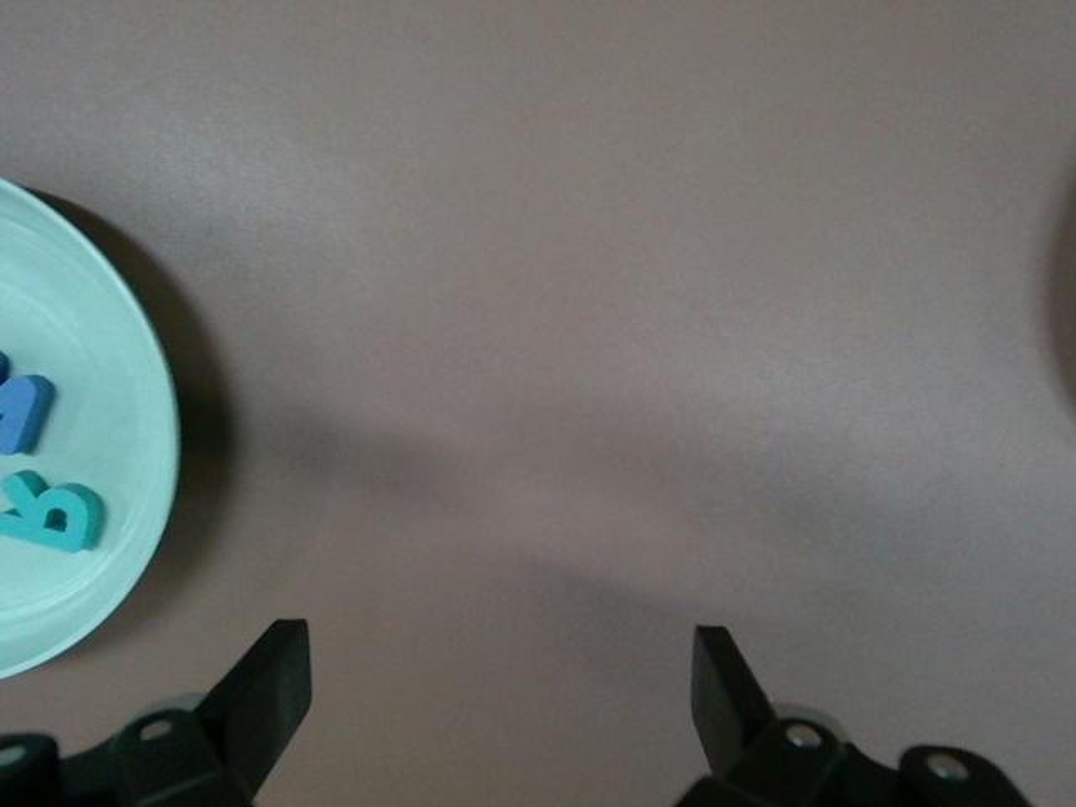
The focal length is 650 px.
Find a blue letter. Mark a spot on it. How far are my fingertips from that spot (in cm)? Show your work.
Where the fingertips would meet: pixel (502, 657), depth ≈ 16.4 cm
Blue letter: pixel (21, 412), depth ≈ 24.8 cm
Forward = object depth - fingertip depth = 24.8 - 16.4 = 8.4 cm
Right of the fingertips ≈ -19.1 cm
Down from the fingertips ≈ -6.1 cm
Distance = √(forward² + right² + down²) = √(8.4² + (-19.1)² + (-6.1)²) = 21.7 cm
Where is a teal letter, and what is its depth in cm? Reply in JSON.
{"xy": [42, 513], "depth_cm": 25.4}
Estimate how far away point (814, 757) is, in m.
0.10
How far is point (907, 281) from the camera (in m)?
0.28
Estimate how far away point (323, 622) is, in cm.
27.9
